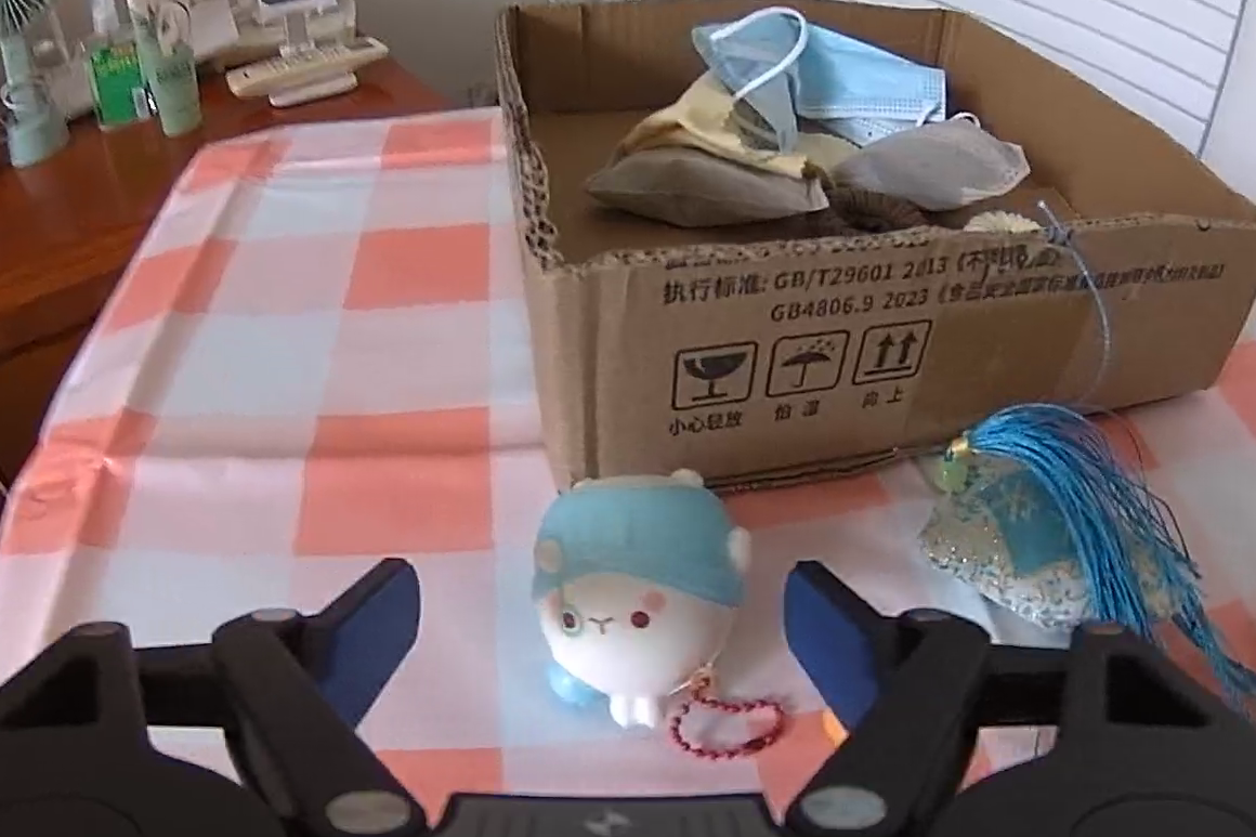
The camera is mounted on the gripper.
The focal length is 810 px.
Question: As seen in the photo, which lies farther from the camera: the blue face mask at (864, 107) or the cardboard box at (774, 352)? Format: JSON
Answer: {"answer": "blue face mask"}

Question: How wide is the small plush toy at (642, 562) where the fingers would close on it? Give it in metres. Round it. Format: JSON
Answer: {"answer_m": 0.04}

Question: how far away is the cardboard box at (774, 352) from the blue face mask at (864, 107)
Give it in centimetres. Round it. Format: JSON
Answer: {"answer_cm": 23}

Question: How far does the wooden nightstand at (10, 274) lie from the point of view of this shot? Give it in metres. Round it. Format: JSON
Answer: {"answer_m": 0.41}

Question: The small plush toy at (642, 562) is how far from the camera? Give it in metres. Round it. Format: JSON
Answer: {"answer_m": 0.16}

